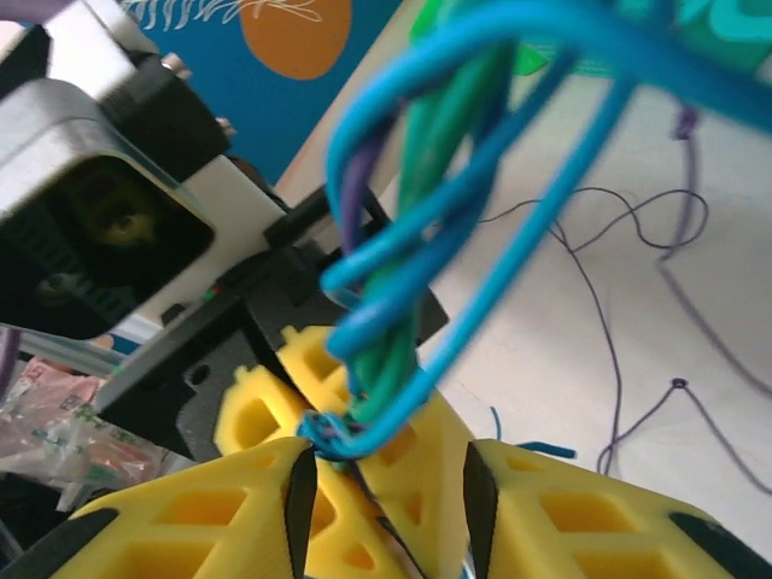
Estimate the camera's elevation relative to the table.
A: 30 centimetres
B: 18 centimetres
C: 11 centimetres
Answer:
A
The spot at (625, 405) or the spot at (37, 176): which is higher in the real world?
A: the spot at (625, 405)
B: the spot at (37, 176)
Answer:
B
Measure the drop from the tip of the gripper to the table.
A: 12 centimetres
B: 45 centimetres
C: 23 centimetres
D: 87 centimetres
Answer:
C
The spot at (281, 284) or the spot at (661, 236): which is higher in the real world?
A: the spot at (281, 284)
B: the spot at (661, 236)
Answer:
A
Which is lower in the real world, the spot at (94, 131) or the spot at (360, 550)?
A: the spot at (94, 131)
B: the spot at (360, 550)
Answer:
B
